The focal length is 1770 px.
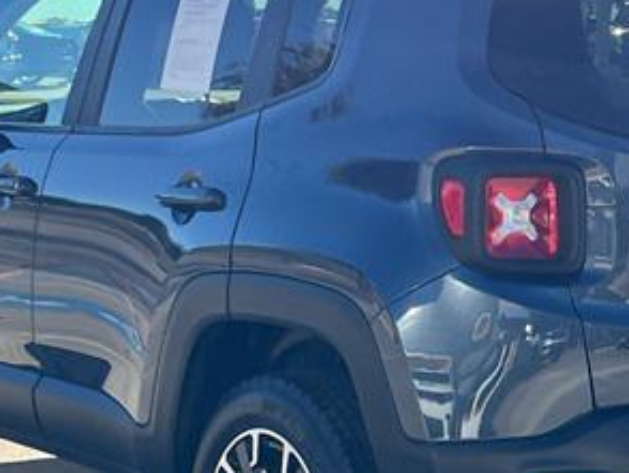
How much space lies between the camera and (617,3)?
377 centimetres

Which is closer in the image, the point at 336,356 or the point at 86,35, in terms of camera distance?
the point at 336,356

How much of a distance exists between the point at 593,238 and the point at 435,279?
0.33m

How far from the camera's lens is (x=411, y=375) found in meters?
3.61

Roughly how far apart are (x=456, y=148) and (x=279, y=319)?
2.03 ft

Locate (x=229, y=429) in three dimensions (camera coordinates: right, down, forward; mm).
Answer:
(-196, 447, 4100)

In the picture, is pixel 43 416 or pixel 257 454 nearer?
pixel 257 454

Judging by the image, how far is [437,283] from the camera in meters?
3.56

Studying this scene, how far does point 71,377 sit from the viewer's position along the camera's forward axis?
4.69m

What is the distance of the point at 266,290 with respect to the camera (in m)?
3.93

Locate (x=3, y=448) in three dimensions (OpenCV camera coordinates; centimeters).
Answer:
(-114, 78, 651)

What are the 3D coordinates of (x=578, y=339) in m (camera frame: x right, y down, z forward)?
(0.52, 0.20, 3.49)

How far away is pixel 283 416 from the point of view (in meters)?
3.93

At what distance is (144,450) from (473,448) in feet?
3.75

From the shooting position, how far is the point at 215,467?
13.7 ft

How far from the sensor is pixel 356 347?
12.2ft

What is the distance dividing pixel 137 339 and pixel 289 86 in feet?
2.51

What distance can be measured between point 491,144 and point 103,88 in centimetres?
148

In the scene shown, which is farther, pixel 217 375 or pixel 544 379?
pixel 217 375

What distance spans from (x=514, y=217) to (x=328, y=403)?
68 cm

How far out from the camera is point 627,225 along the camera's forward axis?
140 inches
